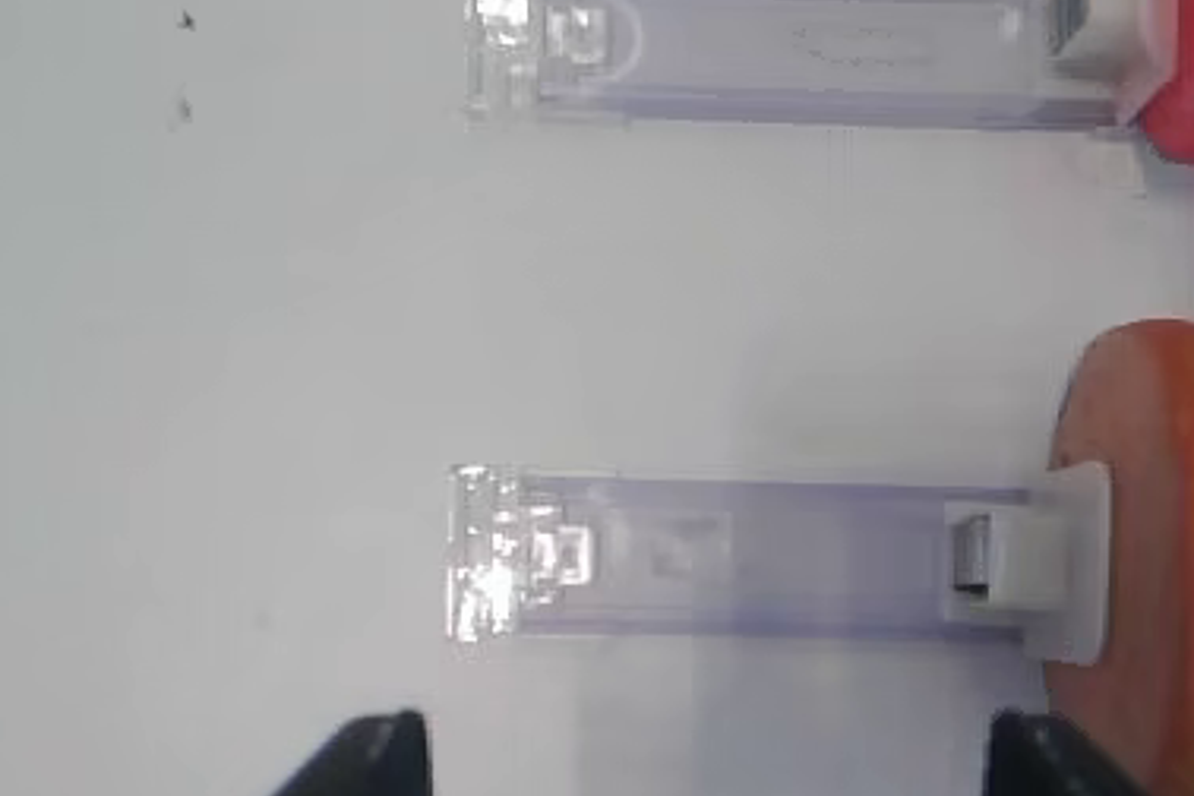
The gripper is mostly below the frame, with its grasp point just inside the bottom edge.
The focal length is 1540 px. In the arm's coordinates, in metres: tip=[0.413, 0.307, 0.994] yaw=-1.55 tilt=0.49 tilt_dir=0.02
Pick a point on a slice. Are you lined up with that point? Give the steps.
Slice: at (1186, 699)
Going straight down, the gripper lands at: (691, 659)
Error right in the picture ≈ 0.079 m
Error up in the picture ≈ -0.003 m
Picture right, in the arm's axes = (cos(yaw), sin(yaw)) = (cos(-1.55), sin(-1.55)) = (0.021, -1.000)
Picture up, in the arm's axes = (-sin(yaw), cos(yaw)) = (1.000, 0.021)
Move = error right * picture right + error up * picture up = 0.079 * (0.021, -1.000) + (-0.003) * (1.000, 0.021) = (-0.001, -0.079) m
Goal = tip + move = (0.413, 0.307) + (-0.001, -0.079) = (0.412, 0.228) m
Distance to move = sqrt((-0.001)^2 + (-0.079)^2) = 0.079 m
Lined up (within 0.02 m)? 0.079 >= 0.02, so no
